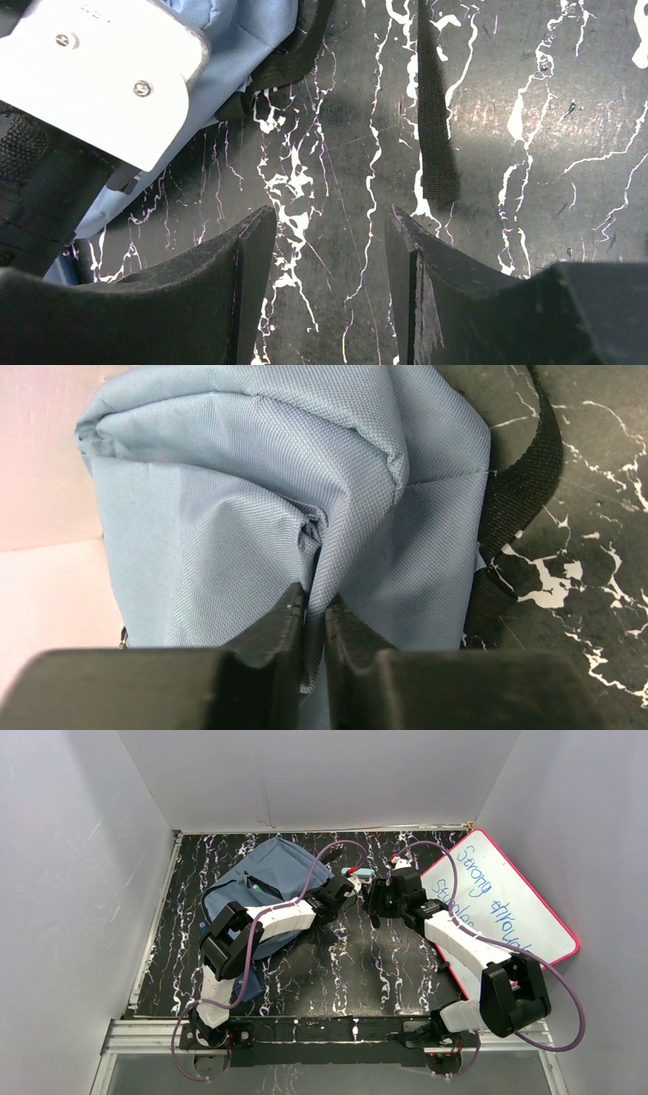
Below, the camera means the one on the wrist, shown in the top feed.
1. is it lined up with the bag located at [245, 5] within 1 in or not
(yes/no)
no
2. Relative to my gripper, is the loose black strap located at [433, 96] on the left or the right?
right
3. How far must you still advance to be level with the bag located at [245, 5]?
15 cm
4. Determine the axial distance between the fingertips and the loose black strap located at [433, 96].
11 cm
